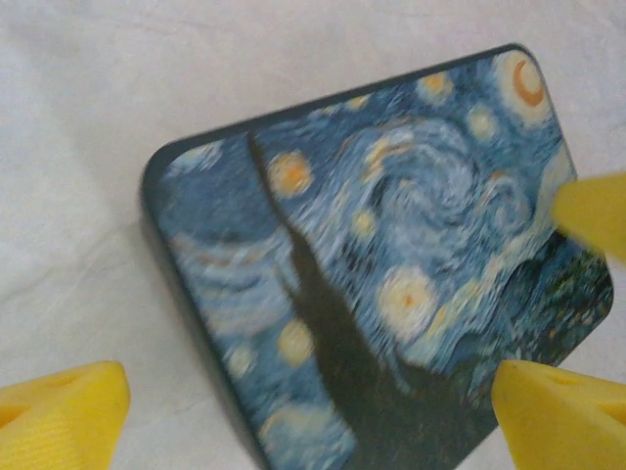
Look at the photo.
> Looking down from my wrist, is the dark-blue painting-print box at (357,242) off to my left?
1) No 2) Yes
1
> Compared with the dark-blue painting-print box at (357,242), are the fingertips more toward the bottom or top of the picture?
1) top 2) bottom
2
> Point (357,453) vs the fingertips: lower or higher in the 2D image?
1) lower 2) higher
1
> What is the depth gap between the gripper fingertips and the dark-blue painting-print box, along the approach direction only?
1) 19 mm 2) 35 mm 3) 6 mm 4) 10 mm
2
